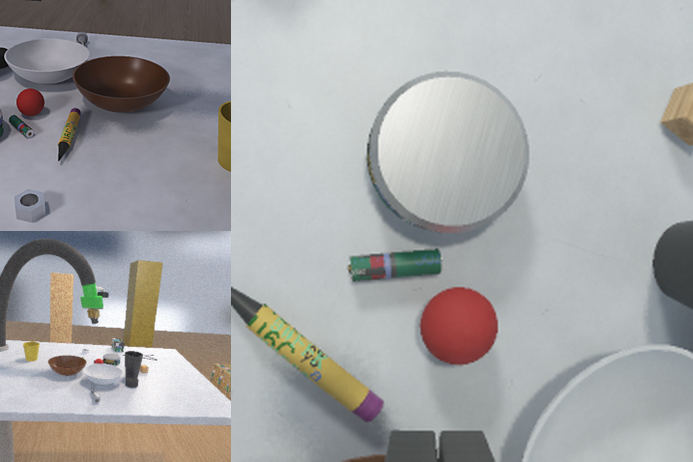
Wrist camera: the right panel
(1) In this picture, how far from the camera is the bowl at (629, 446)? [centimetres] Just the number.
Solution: 34
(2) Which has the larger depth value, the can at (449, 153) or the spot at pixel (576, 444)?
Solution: spot at pixel (576, 444)
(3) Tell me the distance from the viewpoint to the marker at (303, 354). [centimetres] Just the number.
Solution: 28
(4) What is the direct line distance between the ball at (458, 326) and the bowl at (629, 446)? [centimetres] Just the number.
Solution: 17
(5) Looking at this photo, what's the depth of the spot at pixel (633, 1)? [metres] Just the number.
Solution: 0.33
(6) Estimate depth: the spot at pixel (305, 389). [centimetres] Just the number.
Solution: 29
